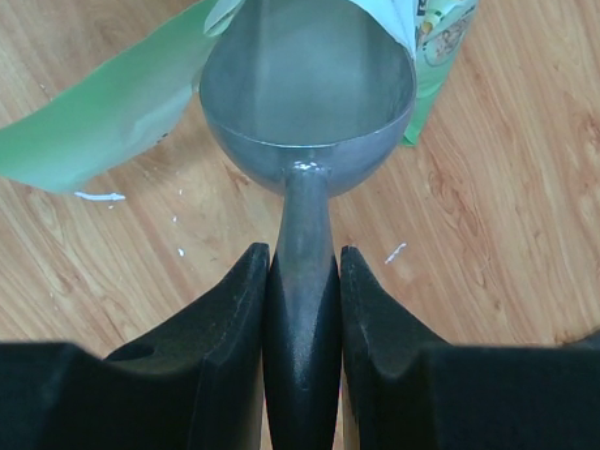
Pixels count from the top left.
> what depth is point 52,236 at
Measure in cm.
That's 36.6cm.
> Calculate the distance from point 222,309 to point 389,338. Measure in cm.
I get 3.2cm.
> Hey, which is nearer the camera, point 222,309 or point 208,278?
Point 222,309.
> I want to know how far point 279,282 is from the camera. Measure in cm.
Somewhere near 12.5cm.
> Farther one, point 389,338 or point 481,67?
It's point 481,67.
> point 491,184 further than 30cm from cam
Yep
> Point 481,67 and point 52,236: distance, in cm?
That's roughly 38.5cm.
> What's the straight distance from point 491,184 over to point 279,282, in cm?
Somewhere around 40.6cm.
